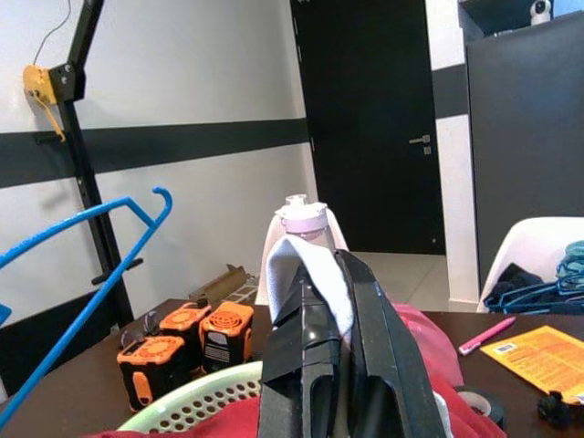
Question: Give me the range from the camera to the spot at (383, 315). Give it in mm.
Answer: 75 millimeters.

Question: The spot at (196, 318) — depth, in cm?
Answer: 55.6 centimeters.

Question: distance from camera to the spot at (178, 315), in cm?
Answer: 56.9 centimeters.

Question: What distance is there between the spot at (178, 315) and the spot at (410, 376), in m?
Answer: 0.556 meters.

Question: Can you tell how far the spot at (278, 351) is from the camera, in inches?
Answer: 2.9 inches.

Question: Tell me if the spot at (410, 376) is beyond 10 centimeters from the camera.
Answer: No.

